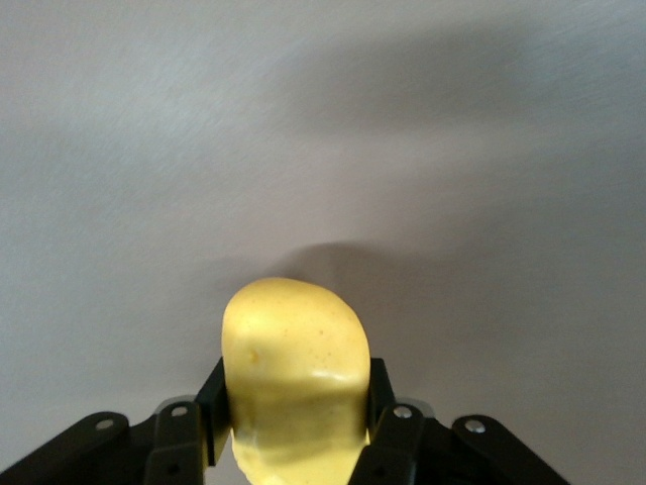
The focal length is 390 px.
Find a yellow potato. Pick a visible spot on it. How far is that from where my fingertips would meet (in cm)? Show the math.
Where the fingertips would meet: pixel (301, 394), depth ≈ 16.4 cm
Yellow potato: pixel (295, 344), depth ≈ 12.6 cm
Forward = object depth - fingertip depth = 12.6 - 16.4 = -3.8 cm
Right of the fingertips ≈ 0.0 cm
Down from the fingertips ≈ -3.1 cm
Straight-line distance = sqrt(forward^2 + right^2 + down^2) = sqrt((-3.8)^2 + 0.0^2 + (-3.1)^2) = 4.9 cm
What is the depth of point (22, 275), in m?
0.187
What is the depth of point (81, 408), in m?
0.214
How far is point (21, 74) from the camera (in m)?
0.154
